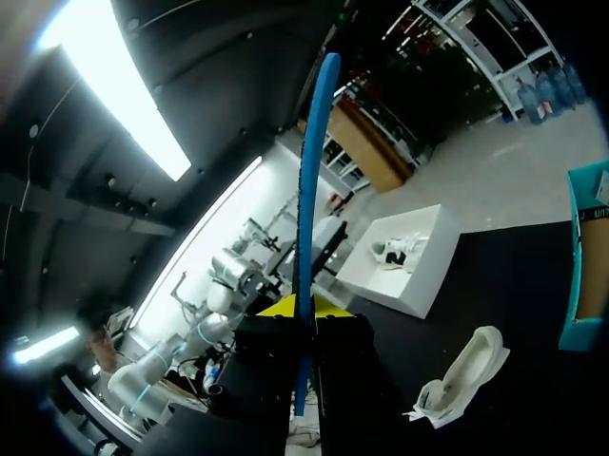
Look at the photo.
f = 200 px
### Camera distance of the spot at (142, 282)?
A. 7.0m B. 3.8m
B

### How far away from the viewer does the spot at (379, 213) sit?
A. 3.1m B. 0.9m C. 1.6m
A

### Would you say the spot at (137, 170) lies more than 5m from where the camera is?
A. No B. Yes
A

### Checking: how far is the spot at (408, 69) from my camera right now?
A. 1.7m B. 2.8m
B

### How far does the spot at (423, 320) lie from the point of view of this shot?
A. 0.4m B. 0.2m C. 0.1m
A

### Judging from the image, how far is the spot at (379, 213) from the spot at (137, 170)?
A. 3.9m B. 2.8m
A

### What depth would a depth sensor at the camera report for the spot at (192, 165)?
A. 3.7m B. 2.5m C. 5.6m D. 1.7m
A

